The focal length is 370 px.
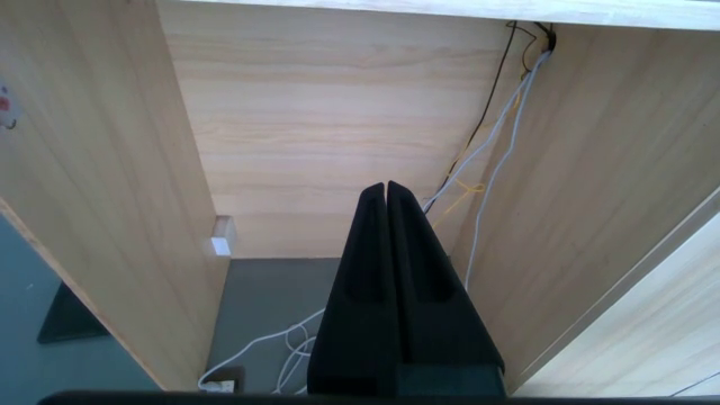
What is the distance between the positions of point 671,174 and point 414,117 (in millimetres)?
501

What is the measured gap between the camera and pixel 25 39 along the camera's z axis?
39.2 cm

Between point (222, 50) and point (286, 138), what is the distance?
0.233m

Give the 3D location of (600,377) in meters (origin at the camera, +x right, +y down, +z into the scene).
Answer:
(0.493, 0.344, 0.778)

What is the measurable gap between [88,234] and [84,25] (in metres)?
0.273

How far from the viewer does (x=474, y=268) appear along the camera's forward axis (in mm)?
1042

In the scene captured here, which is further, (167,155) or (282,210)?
(282,210)

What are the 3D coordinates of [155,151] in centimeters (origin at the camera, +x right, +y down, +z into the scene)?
(-37.4, -10.8, 67.5)

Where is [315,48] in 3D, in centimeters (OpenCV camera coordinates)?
(-9.2, -32.1, 73.8)

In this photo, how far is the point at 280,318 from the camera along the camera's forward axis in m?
1.075

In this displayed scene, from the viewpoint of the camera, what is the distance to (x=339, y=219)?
109.6 centimetres

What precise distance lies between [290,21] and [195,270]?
0.590 m

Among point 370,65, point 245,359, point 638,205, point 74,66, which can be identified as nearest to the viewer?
point 74,66

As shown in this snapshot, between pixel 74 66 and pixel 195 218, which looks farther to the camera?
pixel 195 218

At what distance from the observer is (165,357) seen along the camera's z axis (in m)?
0.740

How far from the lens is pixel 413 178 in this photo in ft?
3.286

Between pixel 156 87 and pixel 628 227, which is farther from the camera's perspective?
pixel 156 87

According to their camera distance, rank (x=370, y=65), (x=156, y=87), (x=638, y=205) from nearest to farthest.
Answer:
(x=638, y=205)
(x=156, y=87)
(x=370, y=65)

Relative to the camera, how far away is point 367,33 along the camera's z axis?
0.725 metres

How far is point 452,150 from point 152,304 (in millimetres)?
740

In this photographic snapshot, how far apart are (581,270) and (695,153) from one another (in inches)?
9.96

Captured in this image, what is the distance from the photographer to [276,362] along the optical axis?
1001mm

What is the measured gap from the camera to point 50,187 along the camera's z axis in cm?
42.9
